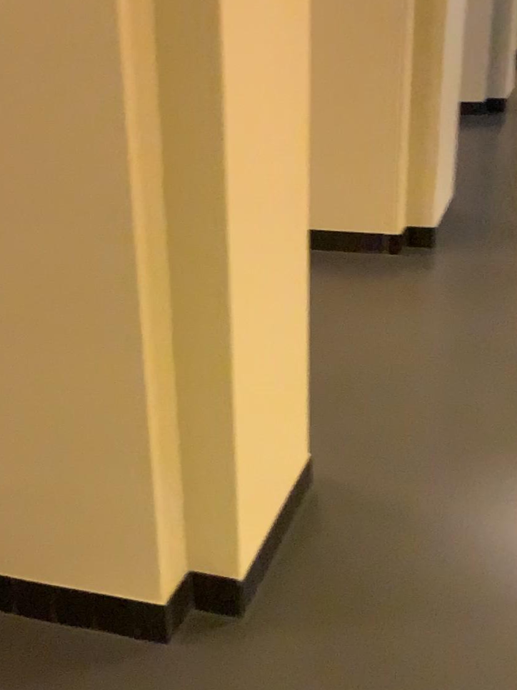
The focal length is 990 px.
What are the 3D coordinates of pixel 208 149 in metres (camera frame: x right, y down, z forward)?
(-0.09, -0.34, 1.73)

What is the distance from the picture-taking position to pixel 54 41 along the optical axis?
163 cm

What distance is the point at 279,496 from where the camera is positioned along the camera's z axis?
89.3 inches

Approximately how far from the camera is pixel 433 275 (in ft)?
13.6

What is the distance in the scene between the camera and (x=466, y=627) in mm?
2085

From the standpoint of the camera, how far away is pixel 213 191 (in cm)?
176

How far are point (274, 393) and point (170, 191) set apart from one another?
600 millimetres

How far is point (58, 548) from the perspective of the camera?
2062 mm

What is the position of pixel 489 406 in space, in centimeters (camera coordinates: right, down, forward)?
(69, 19, 302)

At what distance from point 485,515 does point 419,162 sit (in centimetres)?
221

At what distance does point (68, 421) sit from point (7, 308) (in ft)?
0.82

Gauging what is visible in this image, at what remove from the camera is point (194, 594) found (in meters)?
2.12

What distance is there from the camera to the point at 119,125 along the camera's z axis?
64.8 inches

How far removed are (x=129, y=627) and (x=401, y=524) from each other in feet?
2.42

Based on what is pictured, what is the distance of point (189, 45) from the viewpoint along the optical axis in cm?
167

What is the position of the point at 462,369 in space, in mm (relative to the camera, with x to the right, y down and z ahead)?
(660, 81, 3277)
